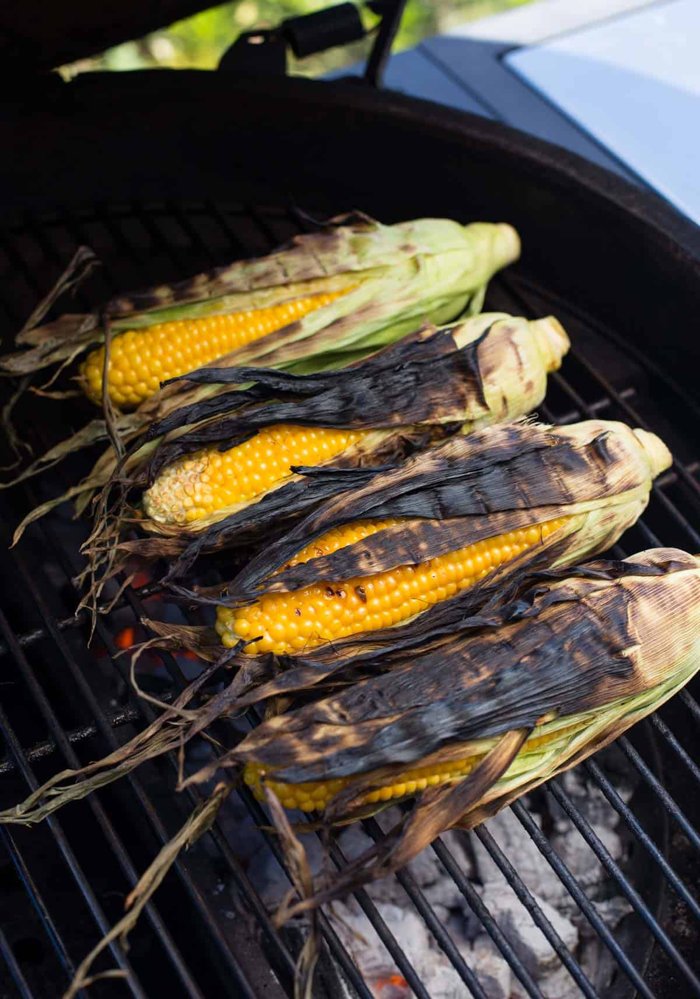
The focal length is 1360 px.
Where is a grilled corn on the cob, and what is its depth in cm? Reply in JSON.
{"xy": [443, 533], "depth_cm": 55.7}
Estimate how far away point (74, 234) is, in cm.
71.4
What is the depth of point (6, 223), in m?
0.687
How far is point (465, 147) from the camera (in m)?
0.682
